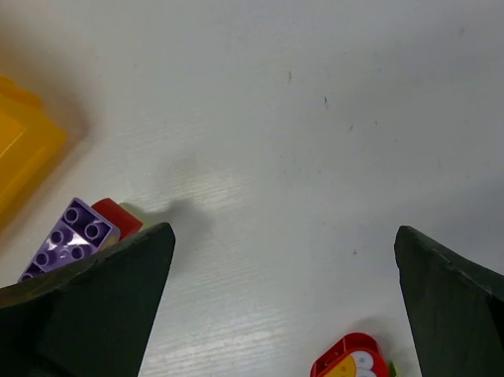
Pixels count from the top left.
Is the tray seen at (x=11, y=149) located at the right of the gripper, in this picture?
no

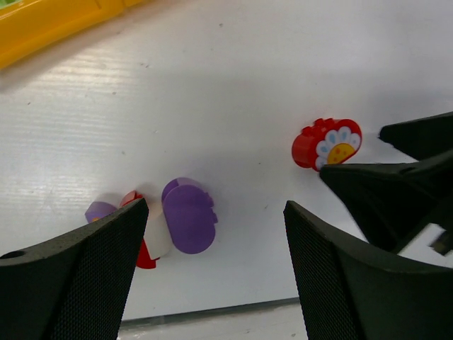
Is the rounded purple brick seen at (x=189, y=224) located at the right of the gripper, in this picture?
no

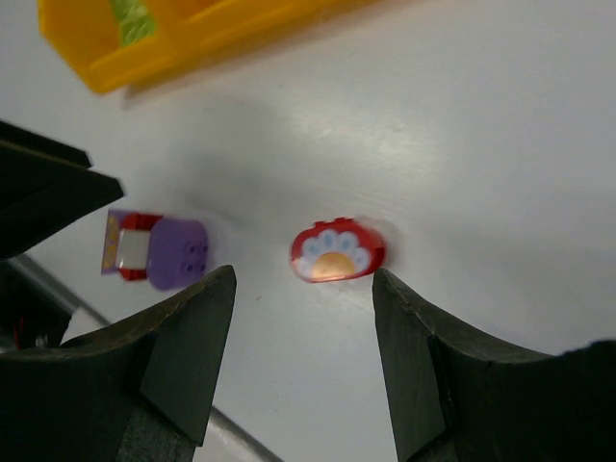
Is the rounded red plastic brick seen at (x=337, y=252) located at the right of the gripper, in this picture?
yes

